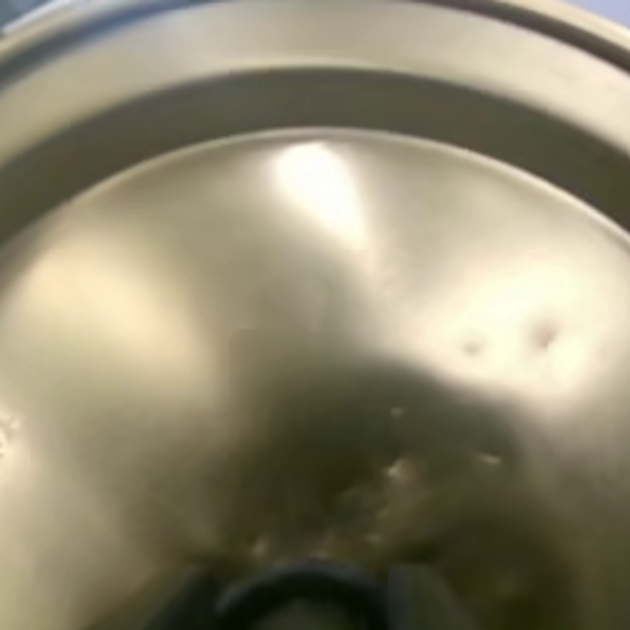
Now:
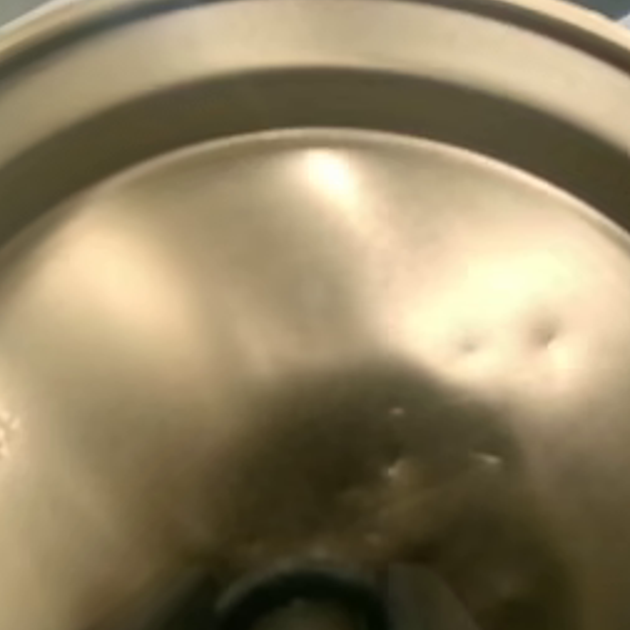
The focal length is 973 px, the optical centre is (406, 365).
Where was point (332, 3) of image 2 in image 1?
moved
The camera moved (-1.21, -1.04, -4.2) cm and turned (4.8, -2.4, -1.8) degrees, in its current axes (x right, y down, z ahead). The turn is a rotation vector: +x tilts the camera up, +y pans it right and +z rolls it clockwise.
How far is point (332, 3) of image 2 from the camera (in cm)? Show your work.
In image 1: it moved, so can't triangulate
Depth ≈ 14.1 cm
